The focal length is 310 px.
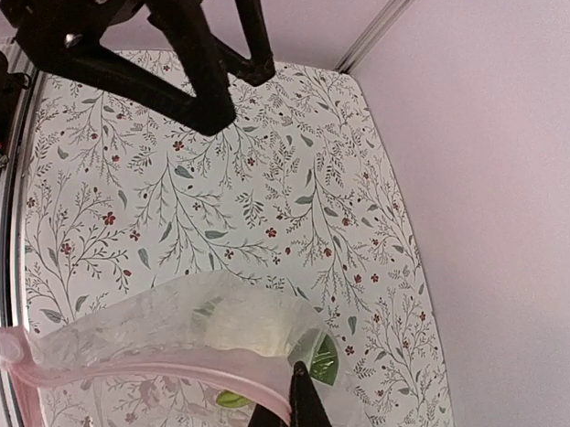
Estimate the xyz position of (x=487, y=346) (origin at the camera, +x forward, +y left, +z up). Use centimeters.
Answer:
(46.5, -38.0, -24.9)

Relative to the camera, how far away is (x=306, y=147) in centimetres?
59.0

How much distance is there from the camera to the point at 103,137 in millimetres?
429

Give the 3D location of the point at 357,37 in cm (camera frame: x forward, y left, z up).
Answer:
(68.1, -18.1, 44.1)

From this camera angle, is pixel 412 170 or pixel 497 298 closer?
pixel 497 298

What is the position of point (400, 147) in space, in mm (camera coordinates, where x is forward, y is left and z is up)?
(649, -255, 146)

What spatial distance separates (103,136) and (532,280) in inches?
28.97

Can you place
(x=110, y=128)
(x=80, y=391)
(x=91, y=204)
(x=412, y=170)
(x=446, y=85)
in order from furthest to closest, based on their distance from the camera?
(x=412, y=170) → (x=446, y=85) → (x=110, y=128) → (x=91, y=204) → (x=80, y=391)

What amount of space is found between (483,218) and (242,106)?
0.49 metres

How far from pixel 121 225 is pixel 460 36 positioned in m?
0.68

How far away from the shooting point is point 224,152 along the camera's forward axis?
1.679 ft

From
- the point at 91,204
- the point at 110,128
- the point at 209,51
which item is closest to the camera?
the point at 209,51

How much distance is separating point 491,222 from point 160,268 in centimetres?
54.3

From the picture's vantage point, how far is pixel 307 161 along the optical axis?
578 millimetres

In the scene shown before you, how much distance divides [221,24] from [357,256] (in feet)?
1.77

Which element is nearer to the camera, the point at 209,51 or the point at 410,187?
the point at 209,51

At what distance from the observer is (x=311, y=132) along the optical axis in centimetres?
61.0

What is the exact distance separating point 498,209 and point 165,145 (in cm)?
57.3

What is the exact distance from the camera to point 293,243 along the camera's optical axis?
0.50 meters

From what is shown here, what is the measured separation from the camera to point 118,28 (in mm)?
479

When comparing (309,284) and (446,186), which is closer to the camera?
(309,284)

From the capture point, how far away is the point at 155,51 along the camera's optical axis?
0.53 meters

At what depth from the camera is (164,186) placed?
1.465ft
